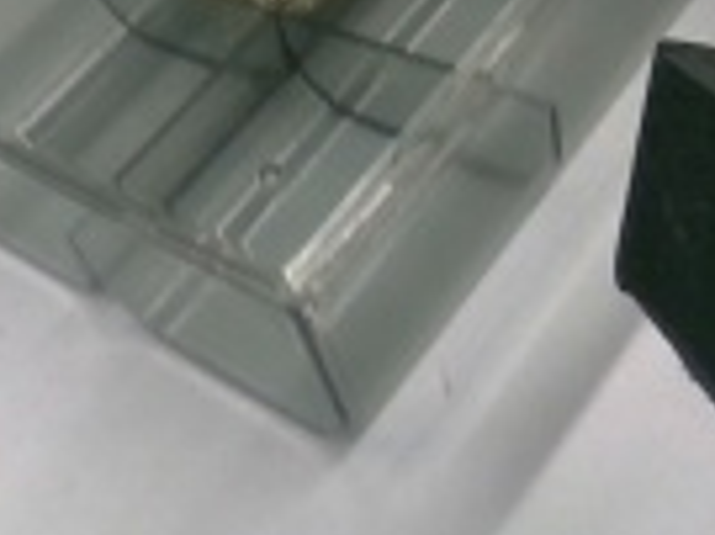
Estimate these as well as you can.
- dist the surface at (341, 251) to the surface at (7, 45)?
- 4.8 inches
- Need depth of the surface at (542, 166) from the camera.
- 8.2 inches
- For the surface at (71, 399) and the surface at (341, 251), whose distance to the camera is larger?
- the surface at (71, 399)
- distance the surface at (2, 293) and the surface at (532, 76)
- 4.6 inches
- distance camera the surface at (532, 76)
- 7.2 inches
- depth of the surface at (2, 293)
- 9.1 inches
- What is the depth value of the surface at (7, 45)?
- 9.6 inches
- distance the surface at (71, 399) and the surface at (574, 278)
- 3.6 inches
